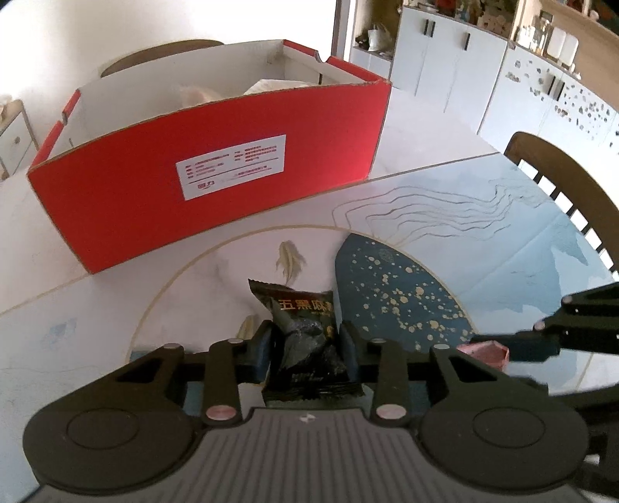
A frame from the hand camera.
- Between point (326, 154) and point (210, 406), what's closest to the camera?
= point (210, 406)
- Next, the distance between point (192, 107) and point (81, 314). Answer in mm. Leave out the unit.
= 172
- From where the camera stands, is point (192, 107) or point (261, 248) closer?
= point (192, 107)
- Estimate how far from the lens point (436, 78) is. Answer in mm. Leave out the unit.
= 1754
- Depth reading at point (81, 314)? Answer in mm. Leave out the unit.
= 171
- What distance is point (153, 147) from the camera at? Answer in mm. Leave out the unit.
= 149
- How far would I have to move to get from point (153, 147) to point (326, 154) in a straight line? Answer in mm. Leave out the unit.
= 137
